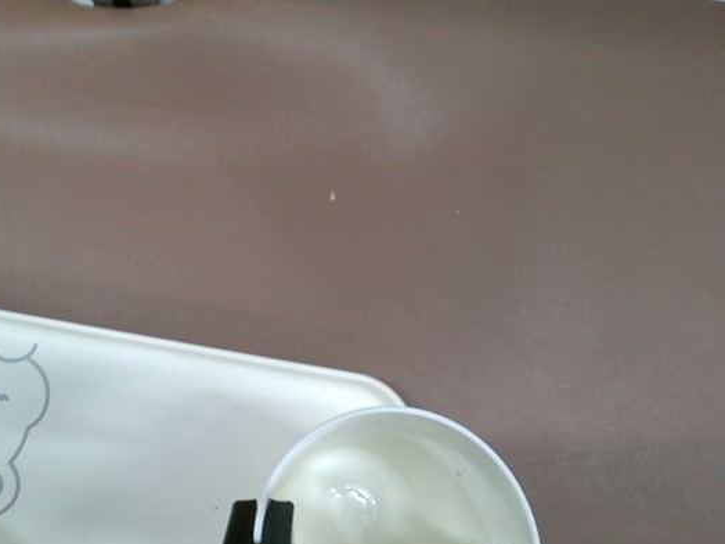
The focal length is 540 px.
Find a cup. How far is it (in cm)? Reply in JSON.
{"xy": [404, 504], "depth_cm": 18.3}
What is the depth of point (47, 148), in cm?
29.1
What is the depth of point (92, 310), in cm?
27.8
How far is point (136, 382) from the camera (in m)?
0.270
